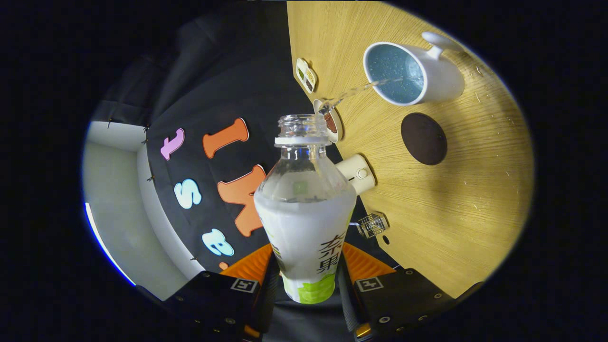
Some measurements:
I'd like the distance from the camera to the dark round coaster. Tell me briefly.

It's roughly 17.8 cm from the lens.

